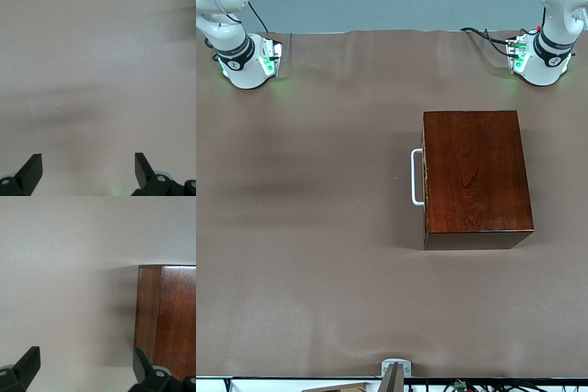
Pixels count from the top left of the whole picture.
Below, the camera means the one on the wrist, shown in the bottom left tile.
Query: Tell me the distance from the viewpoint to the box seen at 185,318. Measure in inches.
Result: Approximately 15.3 inches.
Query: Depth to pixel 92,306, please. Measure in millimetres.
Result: Depth: 605 millimetres.
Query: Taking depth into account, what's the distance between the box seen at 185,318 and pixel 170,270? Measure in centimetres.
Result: About 12.5 centimetres.
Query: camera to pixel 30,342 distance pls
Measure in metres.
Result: 0.630 metres.
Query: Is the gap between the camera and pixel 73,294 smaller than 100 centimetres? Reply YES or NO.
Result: YES
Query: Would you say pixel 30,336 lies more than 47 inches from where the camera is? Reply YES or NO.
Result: NO
